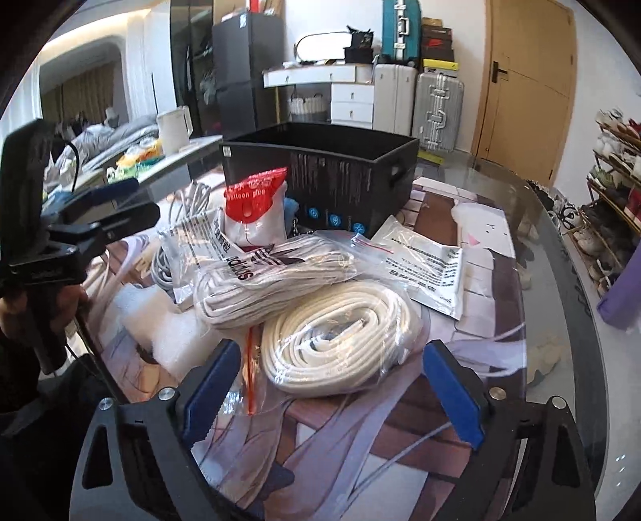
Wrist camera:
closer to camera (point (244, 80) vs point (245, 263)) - Point (245, 263).
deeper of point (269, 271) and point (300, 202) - Point (300, 202).
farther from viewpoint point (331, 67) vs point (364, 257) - Point (331, 67).
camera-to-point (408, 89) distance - 131.6 cm.
